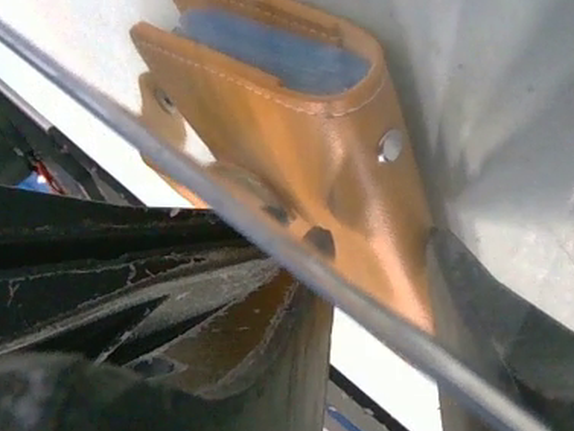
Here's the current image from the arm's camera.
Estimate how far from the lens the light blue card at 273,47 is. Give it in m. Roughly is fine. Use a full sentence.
The camera is separated from the light blue card at 273,47 by 0.15 metres.
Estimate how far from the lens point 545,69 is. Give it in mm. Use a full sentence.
The range from the camera to point 545,69 is 96 millimetres.
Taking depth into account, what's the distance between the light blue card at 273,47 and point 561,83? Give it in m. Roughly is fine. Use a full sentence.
The distance from the light blue card at 273,47 to point 561,83 is 0.07 metres.
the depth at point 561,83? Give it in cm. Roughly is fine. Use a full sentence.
The camera sees point 561,83 at a depth of 10 centimetres.
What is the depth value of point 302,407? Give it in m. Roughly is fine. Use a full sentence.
Looking through the camera, point 302,407 is about 0.09 metres away.
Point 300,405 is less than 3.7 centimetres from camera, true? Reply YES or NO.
NO
